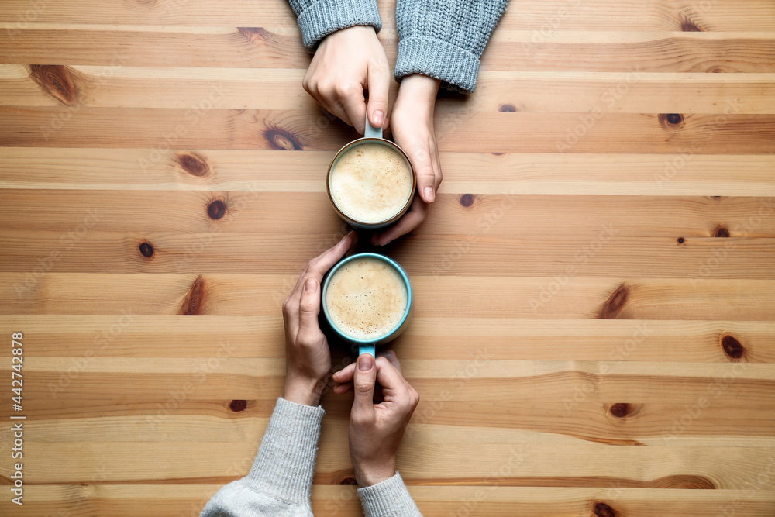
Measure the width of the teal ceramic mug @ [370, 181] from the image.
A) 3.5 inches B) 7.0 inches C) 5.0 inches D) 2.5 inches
A
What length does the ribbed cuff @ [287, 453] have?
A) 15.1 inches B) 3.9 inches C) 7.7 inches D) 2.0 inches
B
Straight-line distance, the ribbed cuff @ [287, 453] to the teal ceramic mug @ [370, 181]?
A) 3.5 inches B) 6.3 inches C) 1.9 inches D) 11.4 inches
D
